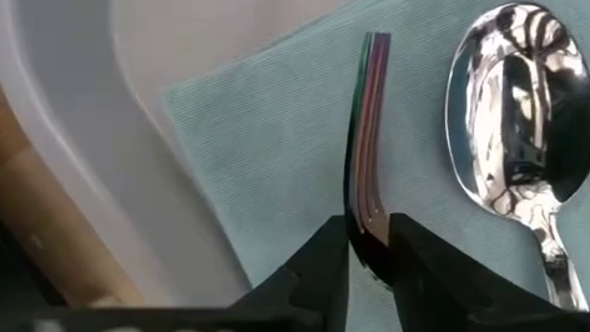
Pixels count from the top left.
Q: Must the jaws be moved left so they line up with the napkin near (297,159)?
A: yes
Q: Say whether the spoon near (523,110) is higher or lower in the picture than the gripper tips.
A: higher
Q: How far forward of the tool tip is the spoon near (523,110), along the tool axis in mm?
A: 5 mm
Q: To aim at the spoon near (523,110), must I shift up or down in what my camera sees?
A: up
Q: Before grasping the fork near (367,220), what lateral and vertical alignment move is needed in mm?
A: 2 mm to the left and 6 mm up
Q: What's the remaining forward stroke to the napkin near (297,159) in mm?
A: 15 mm
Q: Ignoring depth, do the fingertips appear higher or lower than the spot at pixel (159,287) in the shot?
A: higher
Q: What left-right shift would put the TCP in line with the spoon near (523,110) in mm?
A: 38 mm to the right
